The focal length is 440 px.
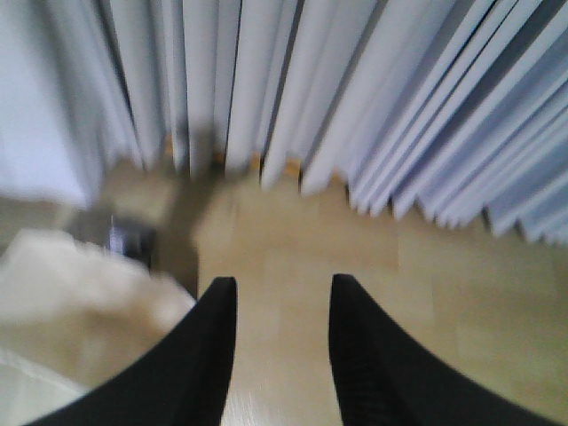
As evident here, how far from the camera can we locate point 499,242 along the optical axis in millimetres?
1404

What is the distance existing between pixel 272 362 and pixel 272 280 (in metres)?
0.216

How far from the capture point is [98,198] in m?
1.249

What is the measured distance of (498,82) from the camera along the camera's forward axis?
34.88 inches

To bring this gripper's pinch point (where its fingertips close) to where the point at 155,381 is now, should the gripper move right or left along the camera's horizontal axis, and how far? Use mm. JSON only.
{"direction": "left", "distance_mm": 21}

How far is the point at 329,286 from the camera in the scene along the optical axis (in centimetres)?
125.0

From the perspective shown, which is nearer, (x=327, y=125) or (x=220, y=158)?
(x=327, y=125)

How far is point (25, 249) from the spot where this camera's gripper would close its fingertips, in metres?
0.740

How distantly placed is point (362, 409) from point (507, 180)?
1233mm

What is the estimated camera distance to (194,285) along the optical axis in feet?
3.904

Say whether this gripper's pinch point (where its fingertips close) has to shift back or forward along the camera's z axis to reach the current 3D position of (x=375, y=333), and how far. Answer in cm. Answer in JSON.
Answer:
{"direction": "back", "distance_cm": 3.3}

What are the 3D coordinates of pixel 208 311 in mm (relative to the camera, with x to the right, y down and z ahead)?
(-17, 24, 95)

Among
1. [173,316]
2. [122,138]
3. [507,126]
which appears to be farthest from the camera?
[122,138]

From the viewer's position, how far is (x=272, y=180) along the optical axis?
1330 millimetres

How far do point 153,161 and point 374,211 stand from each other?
0.681 metres

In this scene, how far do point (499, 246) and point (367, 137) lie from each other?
1.989 ft

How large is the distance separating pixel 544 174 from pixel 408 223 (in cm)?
39.0

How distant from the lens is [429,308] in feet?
4.170

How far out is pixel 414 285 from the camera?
1295 mm

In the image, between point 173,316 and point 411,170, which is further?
point 411,170

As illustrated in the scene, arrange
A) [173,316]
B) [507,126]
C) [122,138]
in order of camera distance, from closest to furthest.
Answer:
[173,316] < [507,126] < [122,138]

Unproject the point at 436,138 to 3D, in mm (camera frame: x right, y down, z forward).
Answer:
(370, -154, 1085)

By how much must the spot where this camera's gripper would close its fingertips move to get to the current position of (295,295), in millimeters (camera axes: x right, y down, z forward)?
(30, 235, 1102)

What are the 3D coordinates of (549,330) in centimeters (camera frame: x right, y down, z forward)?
(77.3, 37.9, 130.2)

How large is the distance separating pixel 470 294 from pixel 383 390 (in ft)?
4.507

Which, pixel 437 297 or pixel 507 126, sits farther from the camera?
pixel 437 297

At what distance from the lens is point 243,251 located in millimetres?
1253
